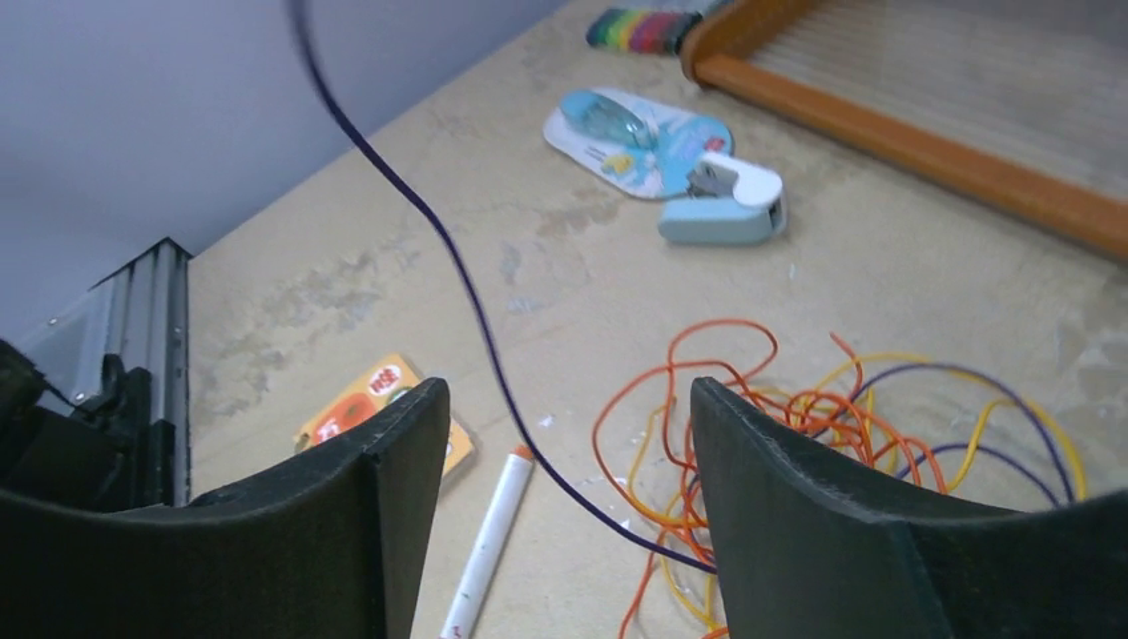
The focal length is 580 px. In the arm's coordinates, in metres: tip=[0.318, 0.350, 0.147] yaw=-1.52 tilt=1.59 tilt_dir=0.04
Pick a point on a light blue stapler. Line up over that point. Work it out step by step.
Light blue stapler: at (730, 213)
Going straight down, the gripper lands at: (682, 551)
Error right in the image ≈ 0.054 m
Error up in the image ≈ 0.160 m
Image right, in the arm's axes = (cos(yaw), sin(yaw)) = (cos(-1.52), sin(-1.52)) = (0.051, -0.999)
Image up, in the arm's axes = (-sin(yaw), cos(yaw)) = (0.999, 0.051)
Move = error right × image right + error up × image up = 0.054 × (0.051, -0.999) + 0.160 × (0.999, 0.051) = (0.163, -0.046) m
Target = tip + move = (0.318, 0.350) + (0.163, -0.046) = (0.481, 0.304) m
Distance to move = √(0.163² + (-0.046)²) = 0.169 m
Lined up before the move (within 0.02 m)? 0.169 ≥ 0.02, so no
